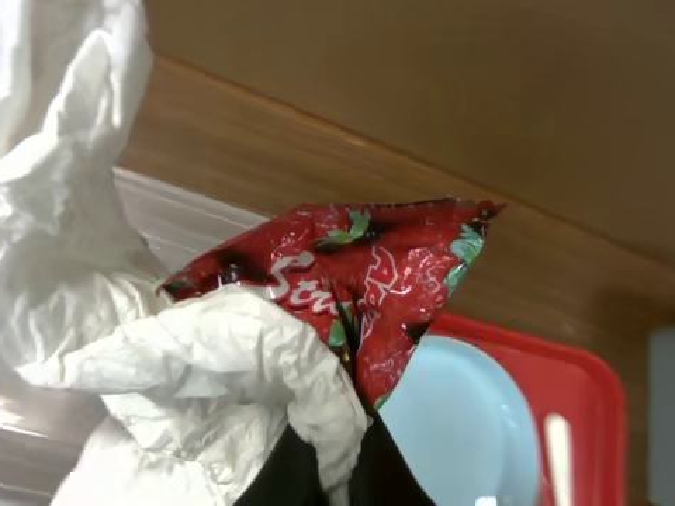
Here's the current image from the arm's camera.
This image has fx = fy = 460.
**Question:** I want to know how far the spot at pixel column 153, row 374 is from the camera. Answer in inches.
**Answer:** around 3.2 in

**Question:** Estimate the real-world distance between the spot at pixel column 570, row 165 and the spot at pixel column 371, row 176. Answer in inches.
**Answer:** around 6.8 in

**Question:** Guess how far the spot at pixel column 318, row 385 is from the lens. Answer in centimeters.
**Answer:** around 7.7 cm

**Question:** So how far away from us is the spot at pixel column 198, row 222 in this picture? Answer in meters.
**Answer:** around 0.378 m

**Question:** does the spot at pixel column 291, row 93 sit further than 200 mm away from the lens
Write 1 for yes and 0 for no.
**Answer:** 1

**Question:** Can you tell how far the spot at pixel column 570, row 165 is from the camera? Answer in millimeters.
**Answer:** around 391 mm

